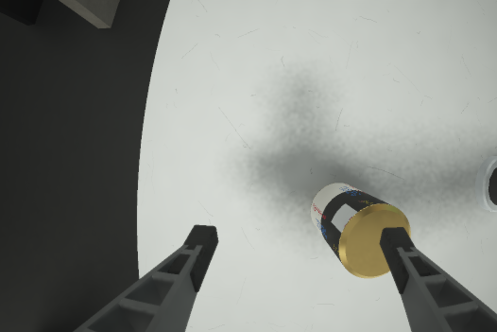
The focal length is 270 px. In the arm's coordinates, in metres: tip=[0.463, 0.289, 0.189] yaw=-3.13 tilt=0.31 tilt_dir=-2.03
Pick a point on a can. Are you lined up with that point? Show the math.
Can: at (355, 227)
Going straight down, the gripper lands at: (272, 176)
Error right in the picture ≈ 0.056 m
Error up in the picture ≈ -0.025 m
Picture right, in the arm's axes = (cos(yaw), sin(yaw)) = (cos(-3.13), sin(-3.13)) = (-1.000, -0.012)
Picture up, in the arm's axes = (-sin(yaw), cos(yaw)) = (0.012, -1.000)
Move = error right × picture right + error up × picture up = 0.056 × (-1.000, -0.012) + (-0.025) × (0.012, -1.000) = (-0.056, 0.024) m
Target = tip + move = (0.463, 0.289) + (-0.056, 0.024) = (0.407, 0.313) m
Length of the move = √((-0.056)² + 0.024²) = 0.061 m
Lined up (within 0.02 m)? 0.061 ≥ 0.02, so no
